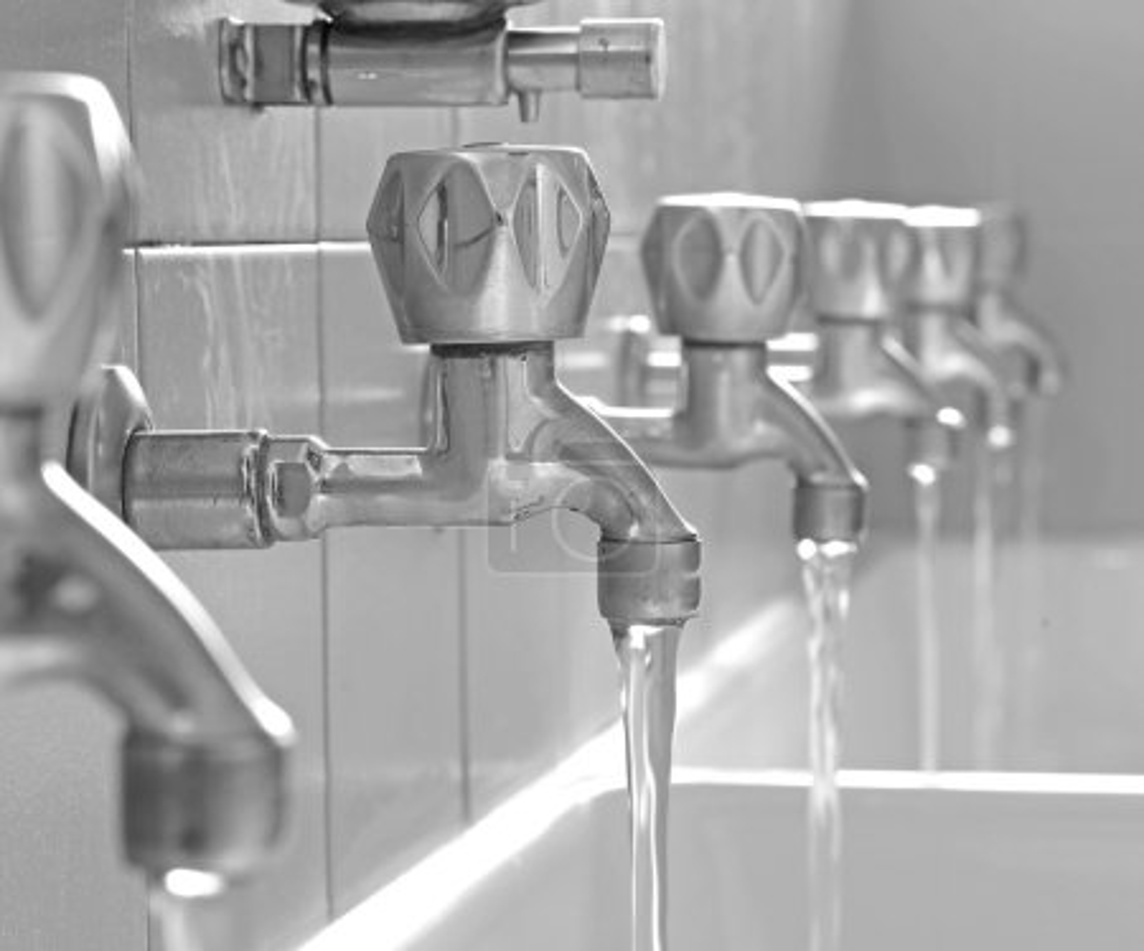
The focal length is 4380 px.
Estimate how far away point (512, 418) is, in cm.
111.8
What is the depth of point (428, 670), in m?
1.44
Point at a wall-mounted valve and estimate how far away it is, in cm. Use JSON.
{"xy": [728, 354], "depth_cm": 141.3}
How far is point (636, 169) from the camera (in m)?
1.80
